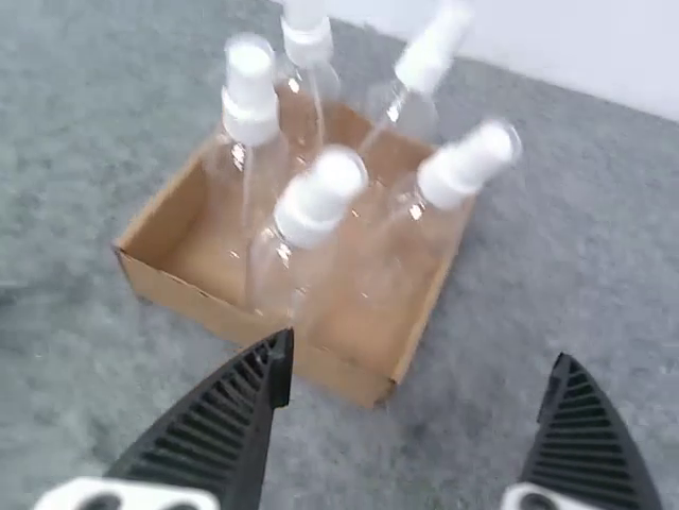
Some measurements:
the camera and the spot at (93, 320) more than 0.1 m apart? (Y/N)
Y
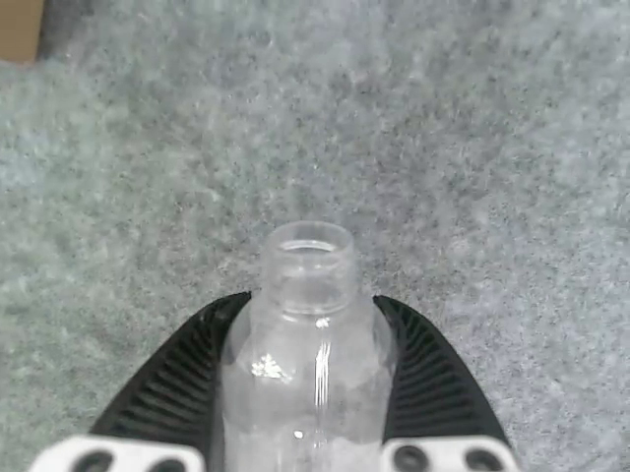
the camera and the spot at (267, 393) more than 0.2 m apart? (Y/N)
N
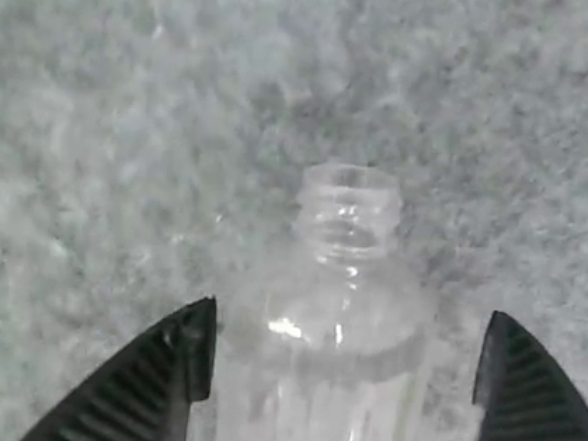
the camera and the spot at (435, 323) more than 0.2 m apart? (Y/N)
N
